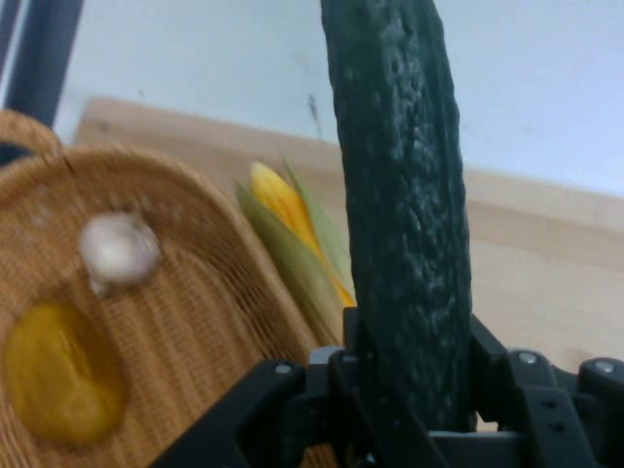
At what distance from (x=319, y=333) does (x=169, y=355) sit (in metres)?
0.117

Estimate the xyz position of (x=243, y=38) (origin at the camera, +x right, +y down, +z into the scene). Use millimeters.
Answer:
(-51, -144, 438)

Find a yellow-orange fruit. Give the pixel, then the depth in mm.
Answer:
(61, 374), 335 mm

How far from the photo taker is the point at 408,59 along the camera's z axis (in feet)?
0.462

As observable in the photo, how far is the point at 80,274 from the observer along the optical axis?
1.306ft

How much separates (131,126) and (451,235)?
1.139 ft

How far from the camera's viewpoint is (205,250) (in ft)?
1.235

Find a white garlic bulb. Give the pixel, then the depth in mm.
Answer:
(120, 249), 366 mm

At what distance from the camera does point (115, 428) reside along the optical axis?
0.361 m

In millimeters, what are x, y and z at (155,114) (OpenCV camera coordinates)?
(-116, -87, 436)

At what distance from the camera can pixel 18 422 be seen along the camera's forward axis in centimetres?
38.0

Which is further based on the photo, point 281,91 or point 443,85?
point 281,91

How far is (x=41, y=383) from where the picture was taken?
1.101ft

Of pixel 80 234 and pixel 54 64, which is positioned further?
pixel 54 64

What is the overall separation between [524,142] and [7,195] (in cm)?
32.7

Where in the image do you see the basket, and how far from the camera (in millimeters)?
(196,274), 381 millimeters

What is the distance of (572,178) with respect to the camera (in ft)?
1.194

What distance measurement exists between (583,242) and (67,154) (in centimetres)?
31.2

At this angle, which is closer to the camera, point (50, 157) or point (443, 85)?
point (443, 85)

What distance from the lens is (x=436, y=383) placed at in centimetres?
14.2

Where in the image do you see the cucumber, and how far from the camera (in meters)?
[405, 195], 0.140 meters
